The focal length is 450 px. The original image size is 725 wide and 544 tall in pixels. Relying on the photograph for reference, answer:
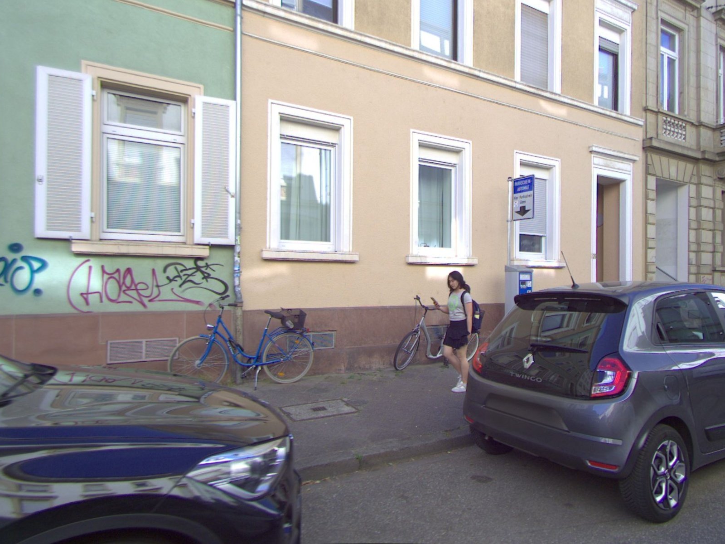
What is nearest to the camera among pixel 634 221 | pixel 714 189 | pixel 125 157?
pixel 125 157

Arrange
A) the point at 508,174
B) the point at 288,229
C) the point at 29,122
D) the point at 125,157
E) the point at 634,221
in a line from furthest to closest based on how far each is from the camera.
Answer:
the point at 634,221, the point at 508,174, the point at 288,229, the point at 125,157, the point at 29,122

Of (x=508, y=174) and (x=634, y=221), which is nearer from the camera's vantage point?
(x=508, y=174)

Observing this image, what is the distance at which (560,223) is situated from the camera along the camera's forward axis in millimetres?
9278

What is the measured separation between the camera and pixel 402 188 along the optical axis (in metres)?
7.47

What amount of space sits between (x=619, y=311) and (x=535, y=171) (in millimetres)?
6749

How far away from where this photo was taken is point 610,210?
35.1 ft

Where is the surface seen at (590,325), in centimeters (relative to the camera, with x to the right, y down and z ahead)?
(166, 38, 320)

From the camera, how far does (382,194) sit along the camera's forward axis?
724 centimetres

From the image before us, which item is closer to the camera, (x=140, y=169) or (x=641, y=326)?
(x=641, y=326)

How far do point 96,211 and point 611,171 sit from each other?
10.2 meters

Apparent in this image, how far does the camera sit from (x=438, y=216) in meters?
8.81

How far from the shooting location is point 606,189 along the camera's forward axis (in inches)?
425

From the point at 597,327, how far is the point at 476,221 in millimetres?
5415

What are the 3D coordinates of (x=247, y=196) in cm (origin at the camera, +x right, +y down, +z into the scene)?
(-160, -102, 627)

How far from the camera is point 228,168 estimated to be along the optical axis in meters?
6.02

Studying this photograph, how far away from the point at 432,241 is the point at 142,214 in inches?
197

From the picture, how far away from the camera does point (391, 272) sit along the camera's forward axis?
7.35 metres

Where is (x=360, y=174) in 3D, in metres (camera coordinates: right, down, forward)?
(-0.03, -1.49, 7.10)

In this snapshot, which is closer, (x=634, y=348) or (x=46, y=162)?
(x=634, y=348)

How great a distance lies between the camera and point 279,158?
7088mm

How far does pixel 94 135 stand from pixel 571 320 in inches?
234

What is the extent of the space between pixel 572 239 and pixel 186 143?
7765 mm
